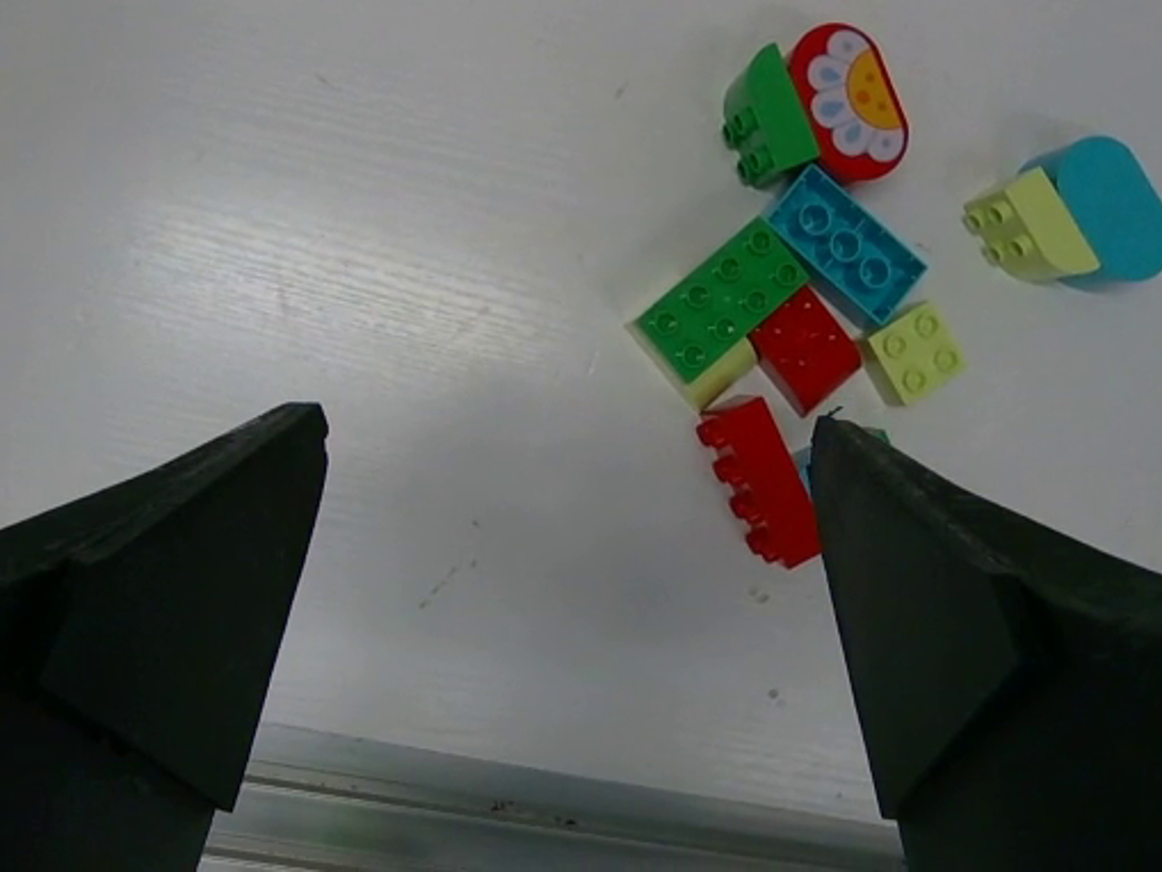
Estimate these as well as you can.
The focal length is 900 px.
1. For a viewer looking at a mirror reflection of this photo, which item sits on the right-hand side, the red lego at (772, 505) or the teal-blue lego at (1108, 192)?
The red lego
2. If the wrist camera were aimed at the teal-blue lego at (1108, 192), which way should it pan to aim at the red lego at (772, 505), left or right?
Left
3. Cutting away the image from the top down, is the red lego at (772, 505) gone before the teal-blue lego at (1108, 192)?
No
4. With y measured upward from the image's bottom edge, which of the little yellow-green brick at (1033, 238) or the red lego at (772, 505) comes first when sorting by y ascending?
The red lego
